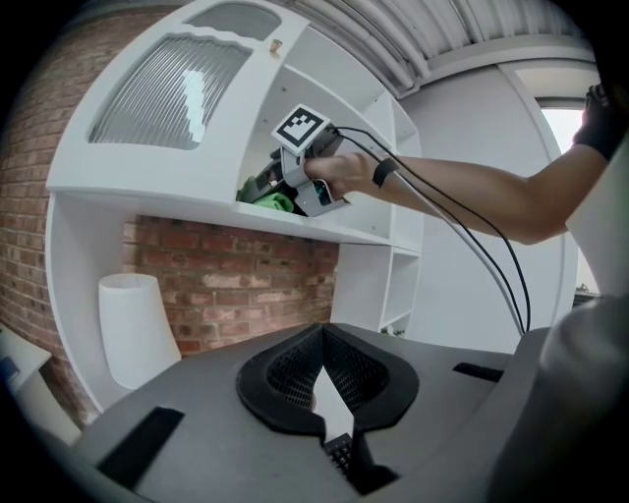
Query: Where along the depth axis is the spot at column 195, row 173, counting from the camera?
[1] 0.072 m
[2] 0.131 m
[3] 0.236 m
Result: 2
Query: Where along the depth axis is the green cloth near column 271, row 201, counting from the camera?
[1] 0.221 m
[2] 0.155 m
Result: 1
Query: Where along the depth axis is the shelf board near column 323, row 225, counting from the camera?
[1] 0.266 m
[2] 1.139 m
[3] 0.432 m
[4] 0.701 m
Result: 1
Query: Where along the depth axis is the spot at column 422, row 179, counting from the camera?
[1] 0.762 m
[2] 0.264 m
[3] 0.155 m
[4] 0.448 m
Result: 3
